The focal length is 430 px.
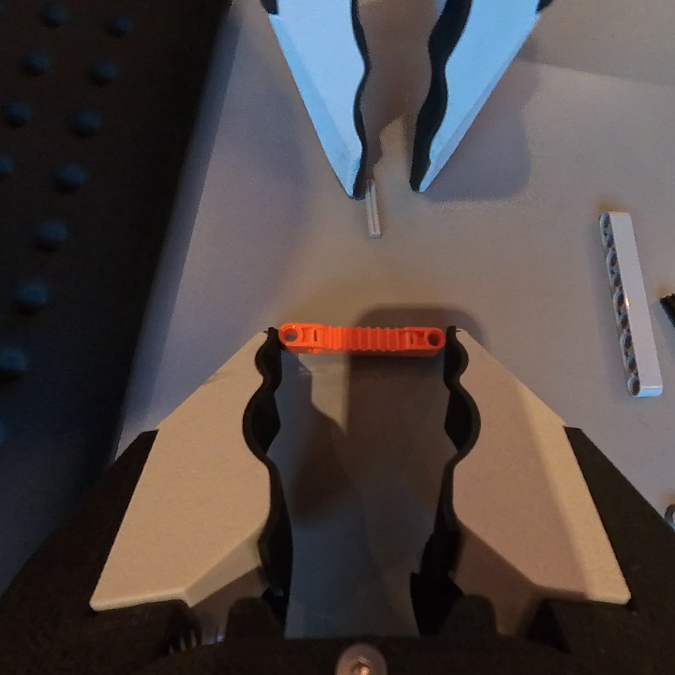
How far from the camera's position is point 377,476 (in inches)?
5.55

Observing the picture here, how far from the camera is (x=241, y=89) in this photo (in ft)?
0.630

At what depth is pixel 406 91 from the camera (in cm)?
18.9

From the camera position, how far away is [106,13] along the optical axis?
6.98 inches

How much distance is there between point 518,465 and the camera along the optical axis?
7.9 cm

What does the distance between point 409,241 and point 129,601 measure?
142 mm

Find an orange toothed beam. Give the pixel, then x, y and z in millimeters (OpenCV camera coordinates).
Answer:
(360, 338), at (9, 1, 144)

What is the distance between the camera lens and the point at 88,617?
0.195 ft

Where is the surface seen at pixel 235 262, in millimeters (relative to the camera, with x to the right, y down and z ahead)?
(-36, -27, 168)

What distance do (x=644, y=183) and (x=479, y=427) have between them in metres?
0.149

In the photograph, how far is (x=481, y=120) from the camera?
0.183 meters

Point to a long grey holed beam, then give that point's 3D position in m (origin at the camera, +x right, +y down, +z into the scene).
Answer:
[632, 304], at (0.106, -0.011, 0.148)

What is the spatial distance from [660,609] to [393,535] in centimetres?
8.9

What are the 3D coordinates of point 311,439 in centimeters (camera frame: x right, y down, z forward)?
(-0.7, 3.6, 14.6)

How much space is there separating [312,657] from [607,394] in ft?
0.460

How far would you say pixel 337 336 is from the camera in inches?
5.67
